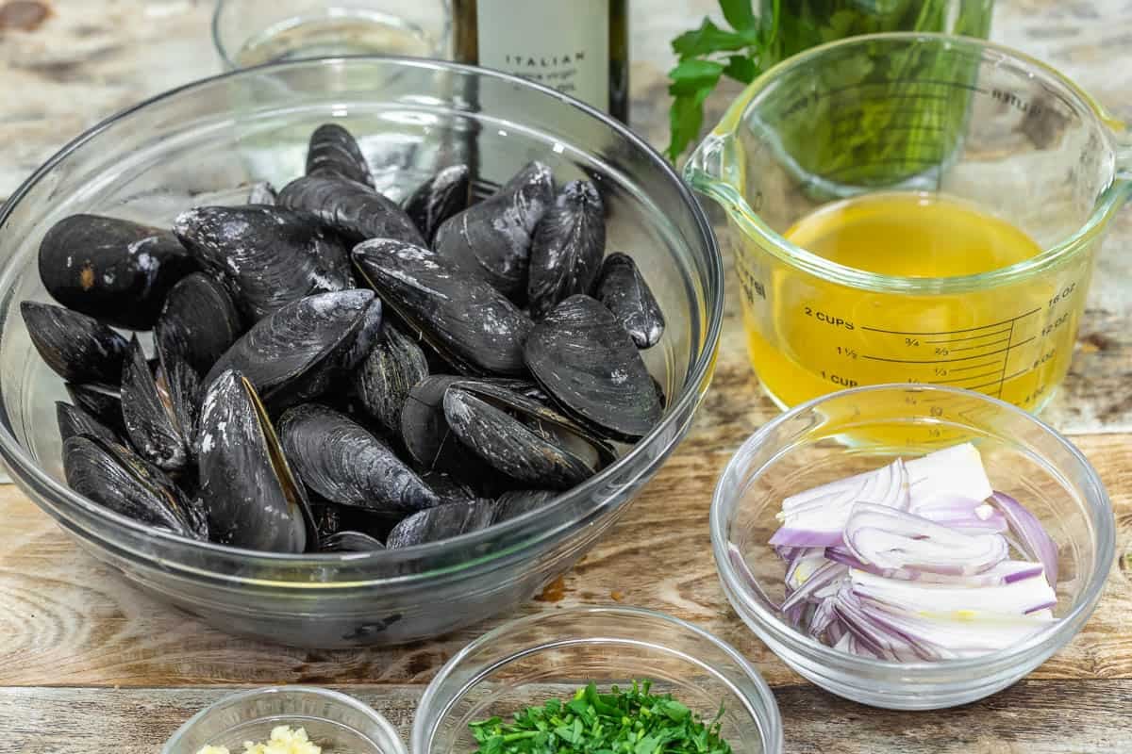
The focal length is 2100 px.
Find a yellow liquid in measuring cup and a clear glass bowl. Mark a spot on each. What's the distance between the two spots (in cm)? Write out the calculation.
Yellow liquid in measuring cup: at (907, 324), depth ≈ 72.0 cm
Clear glass bowl: at (873, 446), depth ≈ 73.6 cm
Offset in the image plane ≈ 4.3 cm
Depth offset = 73.6 − 72.0 = 1.6 cm
Straight-line distance = √(offset in the image plane² + depth offset²) = √(4.3² + 1.6²) = 4.6 cm
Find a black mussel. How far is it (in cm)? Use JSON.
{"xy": [248, 474], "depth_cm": 63.7}
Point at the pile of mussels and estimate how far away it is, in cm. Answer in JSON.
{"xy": [347, 355], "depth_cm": 67.8}
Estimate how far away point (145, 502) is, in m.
0.646
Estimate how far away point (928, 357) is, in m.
0.728
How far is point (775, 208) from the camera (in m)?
0.821
